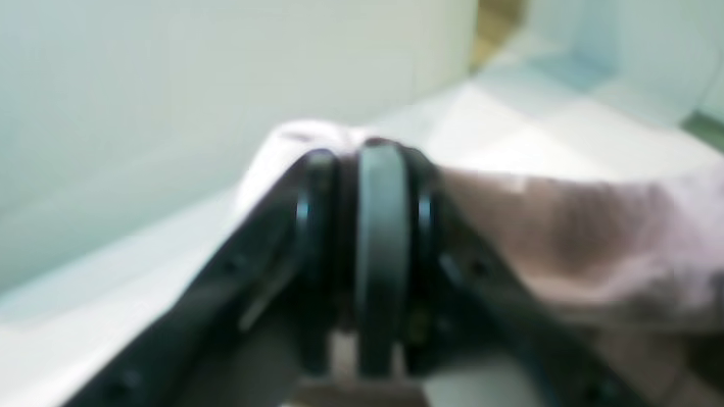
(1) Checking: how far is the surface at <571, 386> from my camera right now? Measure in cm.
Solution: It's about 6.4 centimetres away.
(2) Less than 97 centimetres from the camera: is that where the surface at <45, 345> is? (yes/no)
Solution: yes
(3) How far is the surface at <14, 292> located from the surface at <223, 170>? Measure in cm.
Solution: It comes to 26.1 centimetres.
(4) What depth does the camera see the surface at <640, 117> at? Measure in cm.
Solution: 68.4 centimetres or so.
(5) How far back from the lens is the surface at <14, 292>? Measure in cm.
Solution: 60.0 centimetres, roughly.
